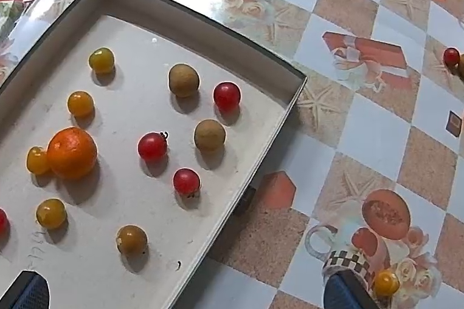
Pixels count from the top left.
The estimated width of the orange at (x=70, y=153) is 38 millimetres.
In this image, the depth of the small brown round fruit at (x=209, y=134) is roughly 280 millimetres.
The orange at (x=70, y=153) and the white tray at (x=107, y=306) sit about 119 millimetres from each other.
